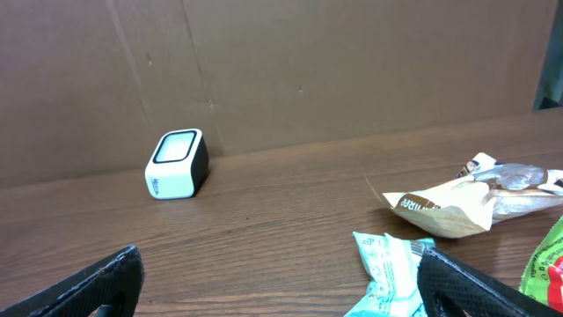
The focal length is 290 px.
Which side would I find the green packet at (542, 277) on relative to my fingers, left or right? right
